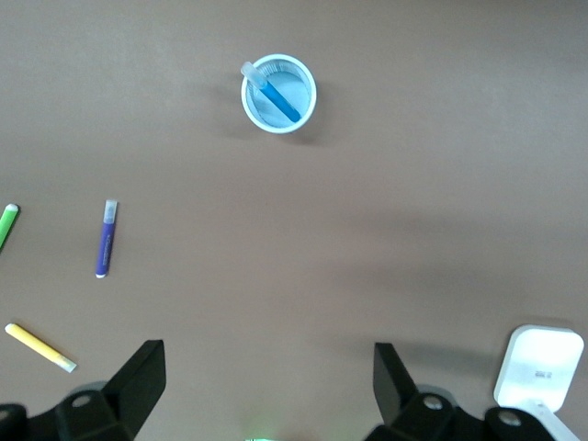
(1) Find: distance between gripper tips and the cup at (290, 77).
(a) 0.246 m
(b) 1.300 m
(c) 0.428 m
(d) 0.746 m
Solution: c
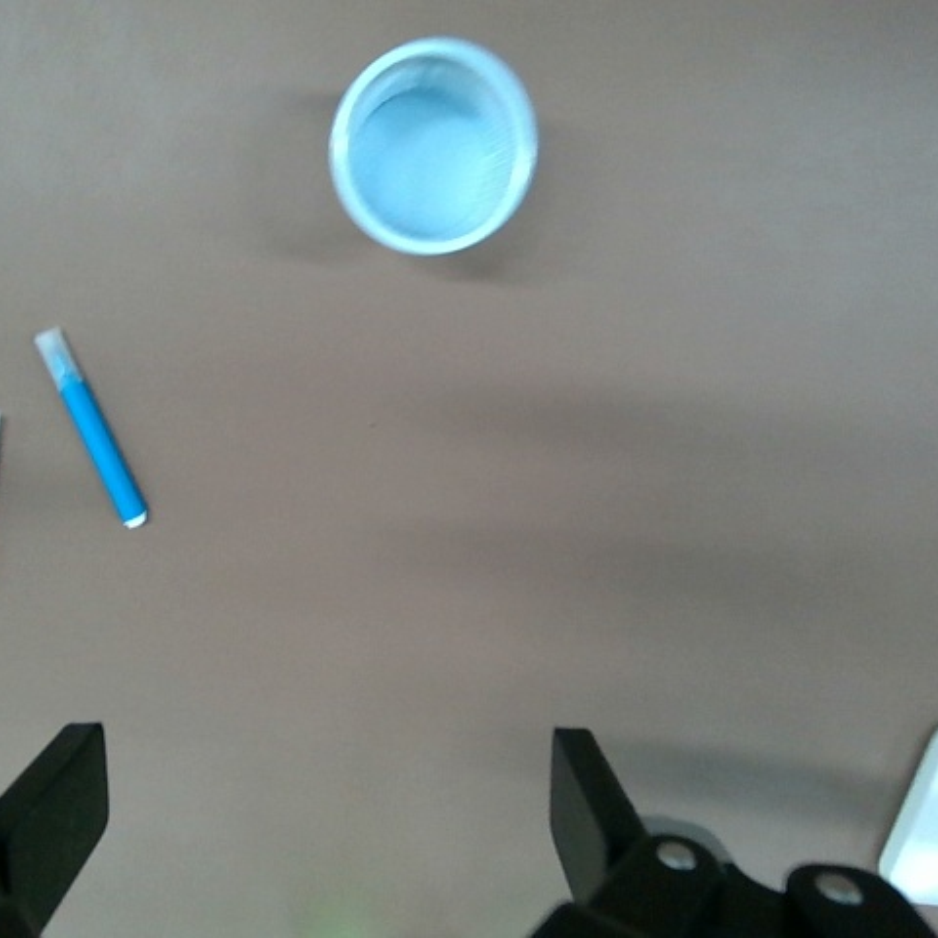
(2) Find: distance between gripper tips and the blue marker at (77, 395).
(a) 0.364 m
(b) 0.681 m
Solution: a
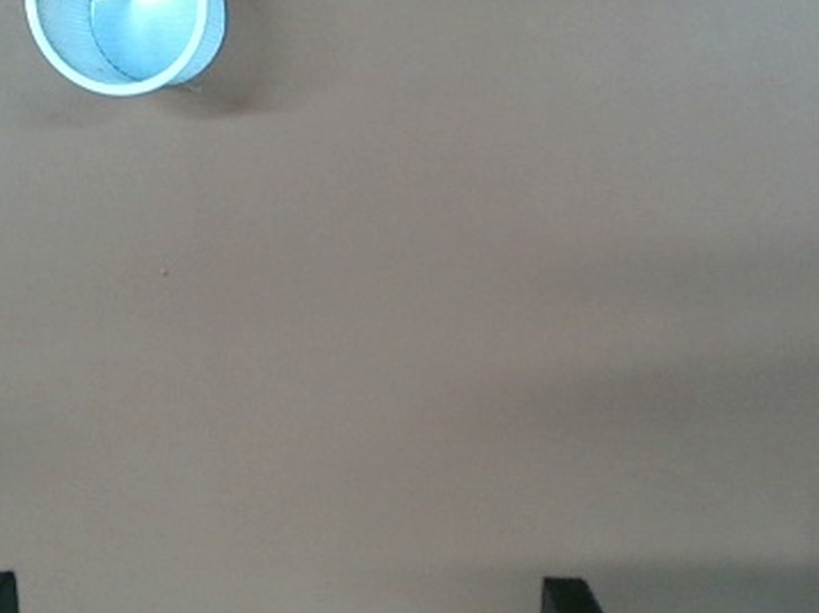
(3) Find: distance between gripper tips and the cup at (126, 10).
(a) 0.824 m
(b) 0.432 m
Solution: b
